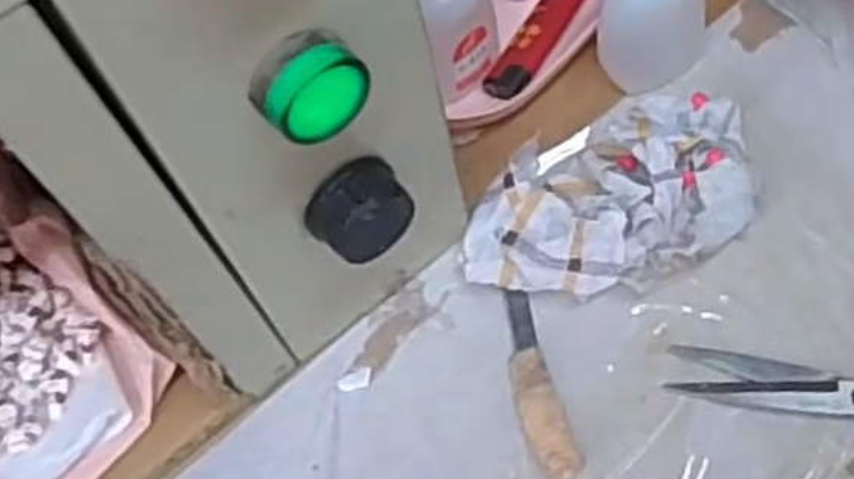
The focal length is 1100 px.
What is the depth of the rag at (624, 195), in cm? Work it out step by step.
Endpoints: (459, 261), (748, 153)
Actual span ~ 11.4 cm
Apparent span = sqrt((748 - 459)**2 + (261 - 153)**2) = 309 px
Depth = focal length * actual span / apparent span = 1100 * 11.4 / 309 = 40.6 cm
